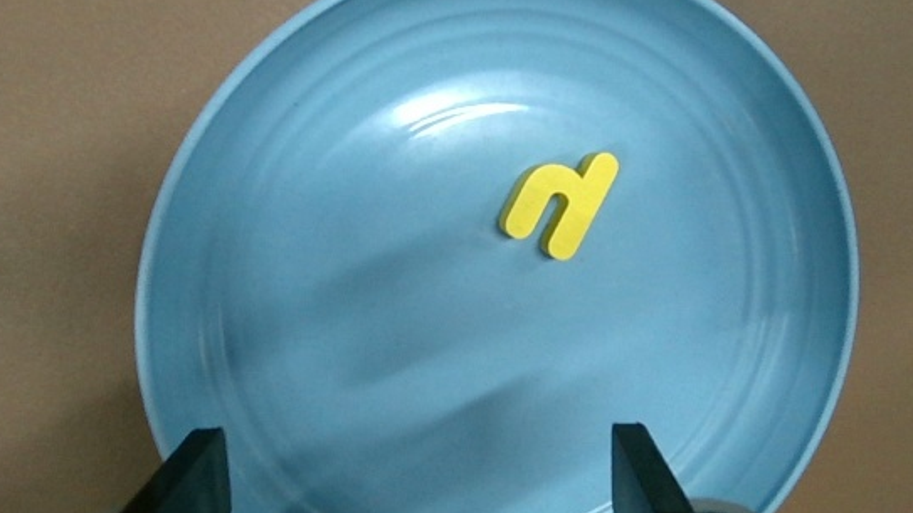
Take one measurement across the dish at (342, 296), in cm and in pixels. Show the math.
True size ≈ 19.4 cm
Edges: (140, 271), (856, 271)
Apparent size = 856 - 140 = 716 px
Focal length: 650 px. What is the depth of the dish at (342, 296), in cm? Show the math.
Distance from the camera = focal length · true size / apparent size = 650 · 19.4 / 716 = 17.6 cm
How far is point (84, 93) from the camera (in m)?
0.171
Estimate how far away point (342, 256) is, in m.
0.184
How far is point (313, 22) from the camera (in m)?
0.155
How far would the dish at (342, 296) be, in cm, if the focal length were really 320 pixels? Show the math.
Distance from the camera = focal length · true size / apparent size = 320 · 19.4 / 716 = 8.7 cm
